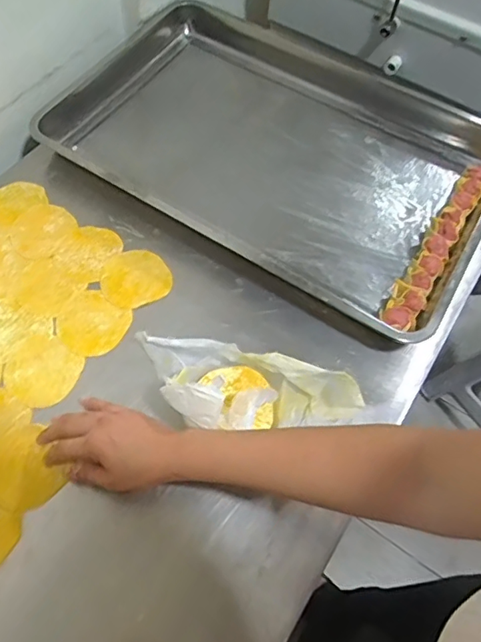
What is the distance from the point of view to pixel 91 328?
0.614 meters

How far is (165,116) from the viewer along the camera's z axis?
0.832 metres

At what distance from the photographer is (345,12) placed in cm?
90.0

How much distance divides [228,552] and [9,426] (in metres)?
0.258

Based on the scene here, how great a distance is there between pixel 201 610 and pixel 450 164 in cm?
65.3

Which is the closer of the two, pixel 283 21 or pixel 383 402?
pixel 383 402

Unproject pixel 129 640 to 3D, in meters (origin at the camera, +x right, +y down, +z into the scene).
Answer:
(-0.103, 0.291, 0.506)

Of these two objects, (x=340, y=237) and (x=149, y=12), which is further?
(x=149, y=12)

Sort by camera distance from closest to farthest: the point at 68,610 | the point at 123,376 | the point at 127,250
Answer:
the point at 68,610, the point at 123,376, the point at 127,250

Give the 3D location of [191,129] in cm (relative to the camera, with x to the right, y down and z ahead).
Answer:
(-7.6, -30.0, 81.0)

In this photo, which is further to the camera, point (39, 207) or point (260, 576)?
point (39, 207)

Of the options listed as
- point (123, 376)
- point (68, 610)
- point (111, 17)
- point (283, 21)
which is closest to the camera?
point (68, 610)

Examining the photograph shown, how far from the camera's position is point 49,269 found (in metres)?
0.646

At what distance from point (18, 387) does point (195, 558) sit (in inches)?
10.07

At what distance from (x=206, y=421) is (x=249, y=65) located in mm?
615

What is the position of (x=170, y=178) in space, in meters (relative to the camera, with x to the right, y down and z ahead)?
(-0.098, -0.200, 0.726)

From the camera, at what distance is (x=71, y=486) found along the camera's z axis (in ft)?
1.743

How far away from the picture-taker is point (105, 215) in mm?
731

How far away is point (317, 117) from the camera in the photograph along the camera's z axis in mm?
805

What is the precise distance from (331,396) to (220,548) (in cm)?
18.5

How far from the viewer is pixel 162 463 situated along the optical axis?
47.5 centimetres

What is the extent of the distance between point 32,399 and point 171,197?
1.027 feet

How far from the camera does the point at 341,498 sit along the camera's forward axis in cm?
42.3
